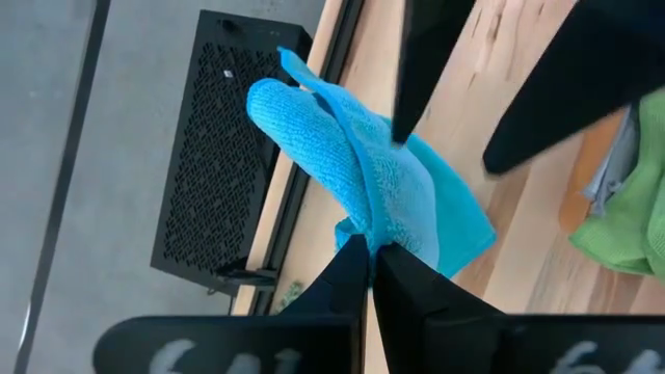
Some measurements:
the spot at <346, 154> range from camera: 11.5 cm
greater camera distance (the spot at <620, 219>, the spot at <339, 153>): the spot at <620, 219>
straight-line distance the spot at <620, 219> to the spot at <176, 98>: 150.9 cm
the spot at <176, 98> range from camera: 140.8 cm
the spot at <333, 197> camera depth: 39.9 cm
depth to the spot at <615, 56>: 8.0 cm
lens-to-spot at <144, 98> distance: 144.6 cm
